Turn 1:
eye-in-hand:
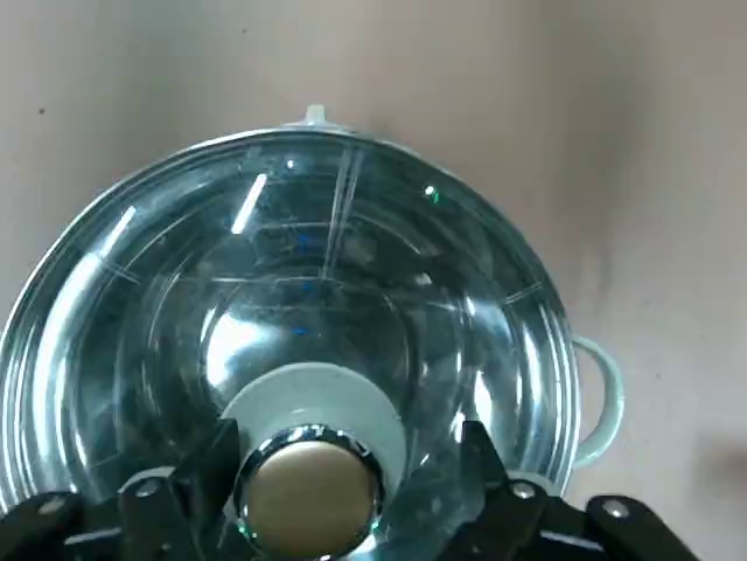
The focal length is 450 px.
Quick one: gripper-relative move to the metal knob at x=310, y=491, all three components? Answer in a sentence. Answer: The hand-frame displacement from the fingertips to the metal knob at x=310, y=491 is 1.0 cm left, 0.6 cm down and 2.6 cm back.
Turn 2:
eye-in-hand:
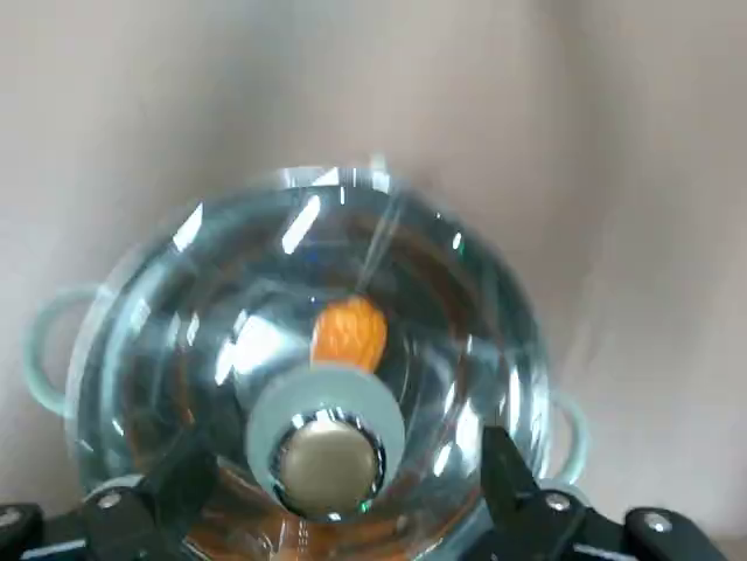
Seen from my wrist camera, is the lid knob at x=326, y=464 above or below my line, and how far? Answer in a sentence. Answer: The vertical component of the lid knob at x=326, y=464's offset from the gripper axis, in the wrist image, is 1.8 cm down.
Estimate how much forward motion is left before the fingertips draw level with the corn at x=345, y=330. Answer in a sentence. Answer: Measured along the approach axis, the fingertips are short of the corn at x=345, y=330 by 12.0 cm.
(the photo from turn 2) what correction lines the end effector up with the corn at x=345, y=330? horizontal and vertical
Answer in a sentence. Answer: Lining the jaws up with the corn at x=345, y=330 requires a translation of 1.2 cm left and 0.9 cm up.
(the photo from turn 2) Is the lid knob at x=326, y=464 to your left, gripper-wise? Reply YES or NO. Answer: YES
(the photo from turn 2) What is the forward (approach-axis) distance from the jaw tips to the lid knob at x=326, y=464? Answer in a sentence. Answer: The gripper's remaining advance to be level with the lid knob at x=326, y=464 is 1.2 cm.
